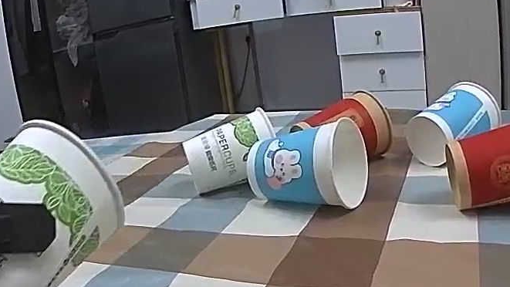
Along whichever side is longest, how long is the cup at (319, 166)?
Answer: approx. 102 millimeters
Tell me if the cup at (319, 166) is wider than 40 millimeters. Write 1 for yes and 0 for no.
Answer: 1
